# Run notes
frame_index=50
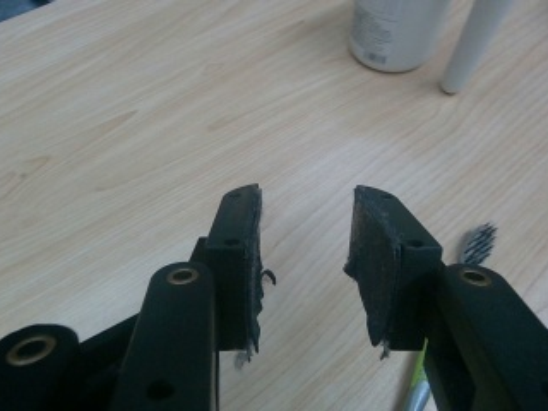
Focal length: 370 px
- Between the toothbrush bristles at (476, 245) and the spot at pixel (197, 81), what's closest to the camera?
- The toothbrush bristles at (476, 245)
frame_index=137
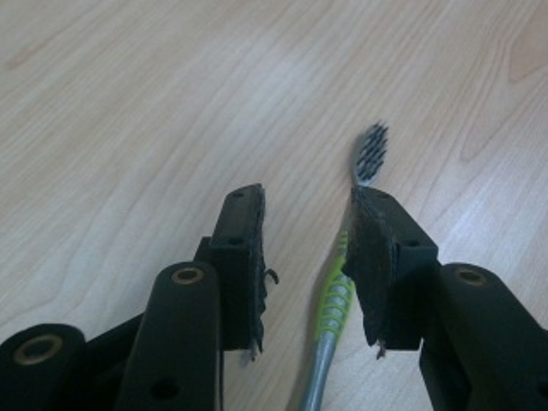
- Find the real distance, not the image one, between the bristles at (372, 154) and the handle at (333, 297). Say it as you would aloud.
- Seven centimetres
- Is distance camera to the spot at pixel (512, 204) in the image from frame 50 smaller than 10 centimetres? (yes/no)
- No
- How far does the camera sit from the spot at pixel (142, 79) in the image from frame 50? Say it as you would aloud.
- Thirty-one centimetres
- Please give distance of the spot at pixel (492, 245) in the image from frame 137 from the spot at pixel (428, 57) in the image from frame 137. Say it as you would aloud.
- Eleven centimetres
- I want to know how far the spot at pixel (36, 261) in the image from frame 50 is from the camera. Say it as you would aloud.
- Twenty-three centimetres
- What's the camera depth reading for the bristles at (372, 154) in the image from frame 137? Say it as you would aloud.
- Seventeen centimetres
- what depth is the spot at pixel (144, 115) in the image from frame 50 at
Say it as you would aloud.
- Twenty-nine centimetres
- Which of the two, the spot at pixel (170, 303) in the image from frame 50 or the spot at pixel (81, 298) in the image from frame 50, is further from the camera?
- The spot at pixel (81, 298) in the image from frame 50
